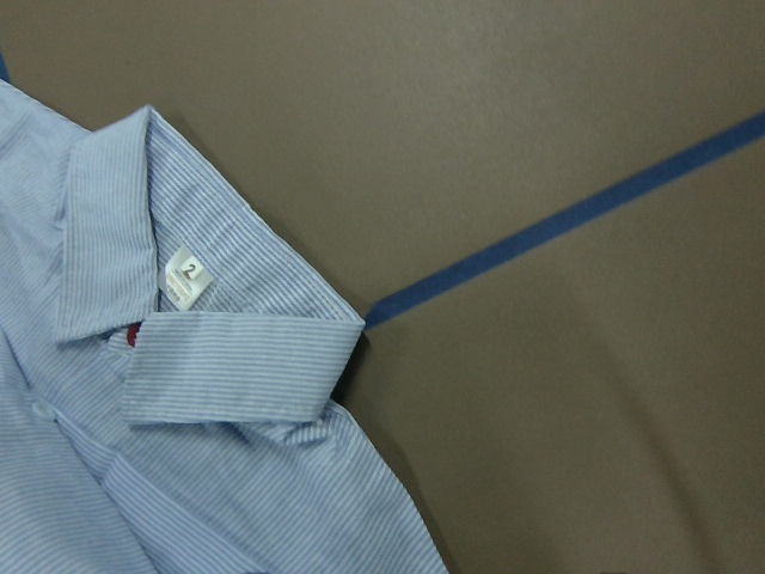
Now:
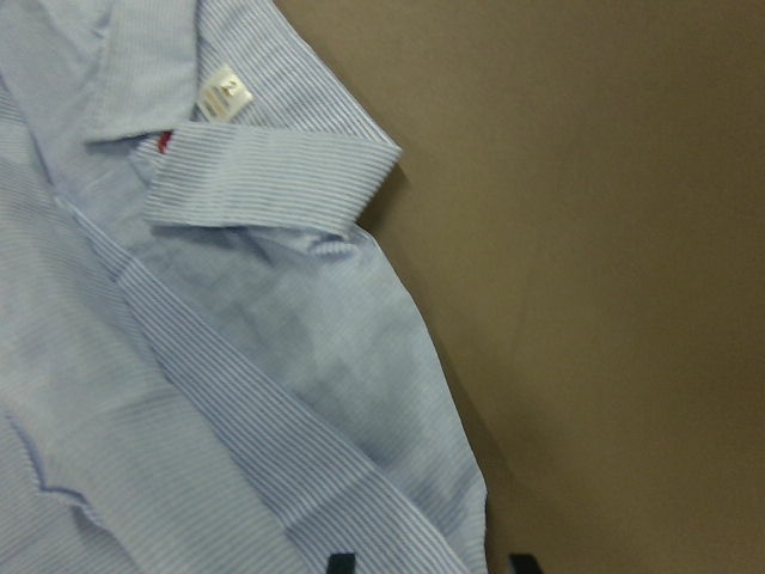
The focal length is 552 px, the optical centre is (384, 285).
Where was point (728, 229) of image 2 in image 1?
out of view
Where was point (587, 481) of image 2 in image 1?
out of view
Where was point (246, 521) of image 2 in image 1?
out of view
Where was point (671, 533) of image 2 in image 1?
out of view
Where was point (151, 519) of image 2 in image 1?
out of view
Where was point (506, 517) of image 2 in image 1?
out of view
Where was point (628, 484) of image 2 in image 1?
out of view
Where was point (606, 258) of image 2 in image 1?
out of view
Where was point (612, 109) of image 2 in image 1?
out of view
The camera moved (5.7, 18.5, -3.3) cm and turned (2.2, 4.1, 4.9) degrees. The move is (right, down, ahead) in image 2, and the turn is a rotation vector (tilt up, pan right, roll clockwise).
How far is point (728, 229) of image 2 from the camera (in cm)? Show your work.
In image 1: out of view, so can't triangulate
Estimated depth ~ 22.5 cm
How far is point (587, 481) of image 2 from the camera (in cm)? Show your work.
In image 1: out of view, so can't triangulate
Estimated depth ~ 21.5 cm
